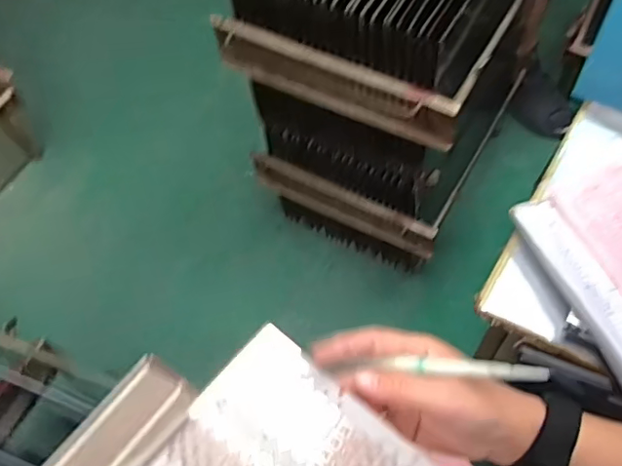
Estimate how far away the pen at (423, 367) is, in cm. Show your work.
Edge pixels: (327, 365), (550, 374)
Physical size across the view ~ 13.9 cm
Size in pixels = sqrt((550 - 327)**2 + (374 - 365)**2) = 223 px
Focal length ~ 560 px
Distance = focal length * physical size / size in pixels = 560 * 13.9 / 223 = 34.9 cm
